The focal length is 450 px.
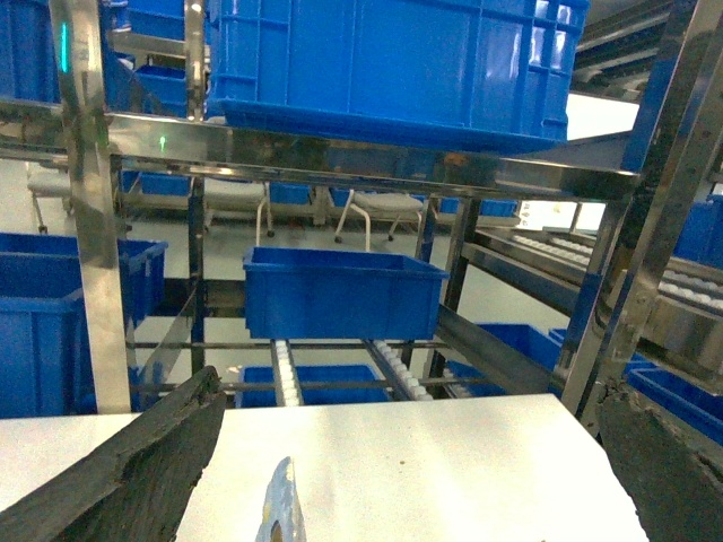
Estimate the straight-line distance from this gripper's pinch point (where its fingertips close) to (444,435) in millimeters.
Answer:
523

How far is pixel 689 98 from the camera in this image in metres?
0.556

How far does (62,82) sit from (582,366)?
2.445 ft

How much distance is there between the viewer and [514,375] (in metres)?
0.877

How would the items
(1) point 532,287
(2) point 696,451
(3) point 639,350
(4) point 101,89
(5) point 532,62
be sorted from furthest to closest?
(1) point 532,287
(3) point 639,350
(5) point 532,62
(4) point 101,89
(2) point 696,451

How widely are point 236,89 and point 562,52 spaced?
0.354 m

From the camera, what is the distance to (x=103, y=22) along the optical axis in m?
0.413

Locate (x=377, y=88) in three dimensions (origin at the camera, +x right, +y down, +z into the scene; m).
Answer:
(0.006, -0.198, 0.465)

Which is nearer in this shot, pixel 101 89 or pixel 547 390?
pixel 101 89

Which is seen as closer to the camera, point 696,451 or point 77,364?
point 696,451

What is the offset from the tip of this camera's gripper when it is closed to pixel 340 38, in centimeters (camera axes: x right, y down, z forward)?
(-4.1, -26.2, 34.5)

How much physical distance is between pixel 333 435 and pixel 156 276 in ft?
2.681

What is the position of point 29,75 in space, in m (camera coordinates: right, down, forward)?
(-0.486, -0.291, 0.636)

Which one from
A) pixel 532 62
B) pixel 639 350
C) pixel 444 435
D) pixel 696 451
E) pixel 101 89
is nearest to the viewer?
pixel 696 451

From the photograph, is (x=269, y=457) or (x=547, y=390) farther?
(x=547, y=390)

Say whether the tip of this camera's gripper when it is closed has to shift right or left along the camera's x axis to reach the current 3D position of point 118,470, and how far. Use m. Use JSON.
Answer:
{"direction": "left", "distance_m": 0.047}

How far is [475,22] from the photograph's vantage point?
1.544 ft

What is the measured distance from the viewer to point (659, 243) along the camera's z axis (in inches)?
25.19

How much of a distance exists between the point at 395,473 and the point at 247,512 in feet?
0.542

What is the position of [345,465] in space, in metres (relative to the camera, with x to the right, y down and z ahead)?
(-0.031, 0.214, 0.518)

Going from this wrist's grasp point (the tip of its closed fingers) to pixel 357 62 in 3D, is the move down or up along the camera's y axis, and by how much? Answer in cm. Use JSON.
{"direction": "up", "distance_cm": 24.3}

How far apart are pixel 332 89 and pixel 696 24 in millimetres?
431

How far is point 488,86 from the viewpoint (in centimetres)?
49.2

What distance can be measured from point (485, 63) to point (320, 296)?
65.8cm

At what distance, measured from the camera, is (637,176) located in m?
0.592

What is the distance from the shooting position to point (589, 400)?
766 mm

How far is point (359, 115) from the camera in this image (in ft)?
1.504
